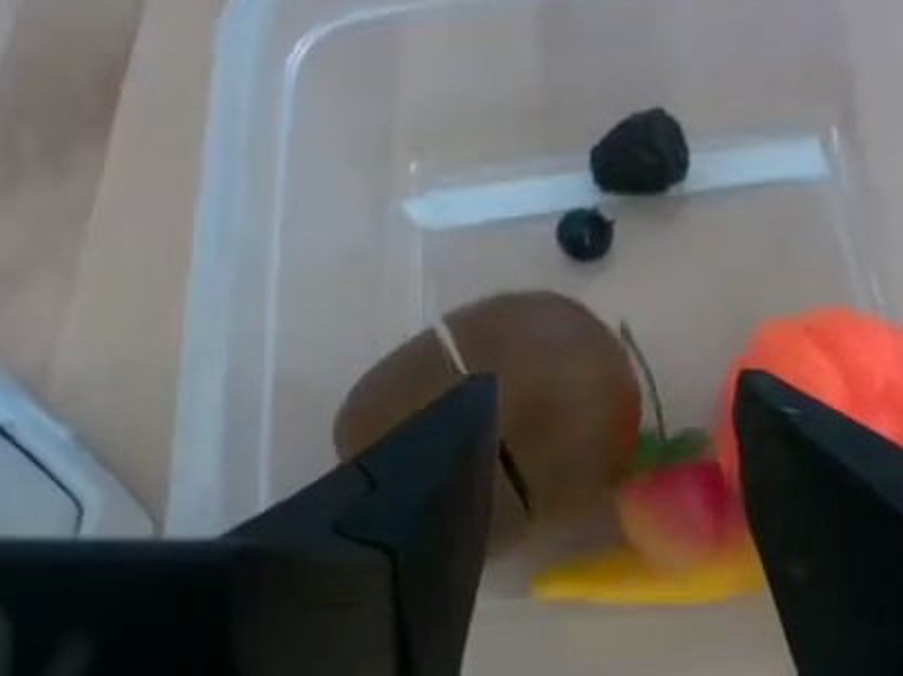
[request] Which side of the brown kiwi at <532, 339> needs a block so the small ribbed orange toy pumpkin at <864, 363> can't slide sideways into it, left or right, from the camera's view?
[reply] right
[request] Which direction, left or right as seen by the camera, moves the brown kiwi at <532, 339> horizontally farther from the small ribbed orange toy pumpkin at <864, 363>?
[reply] left
